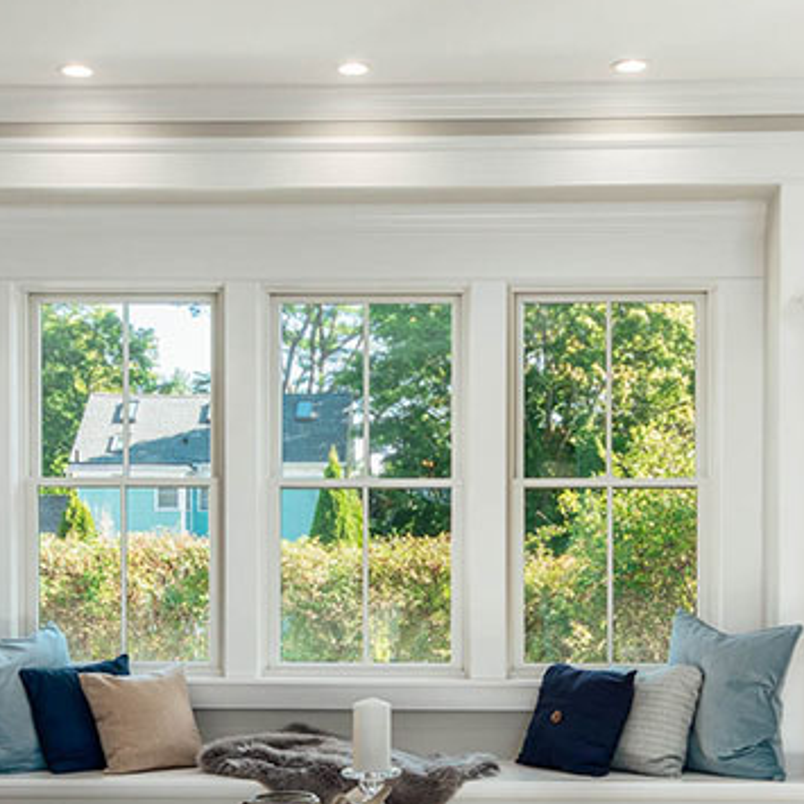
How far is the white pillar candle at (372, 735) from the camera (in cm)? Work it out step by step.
Opposite edges: (371, 697), (372, 773)
True span ~ 14.8 cm
Span in the image = sqrt((372 - 371)**2 + (773 - 697)**2) = 76 px
Focal length ~ 1440 px
Depth = focal length * true span / span in the image = 1440 * 14.8 / 76 = 280.4 cm
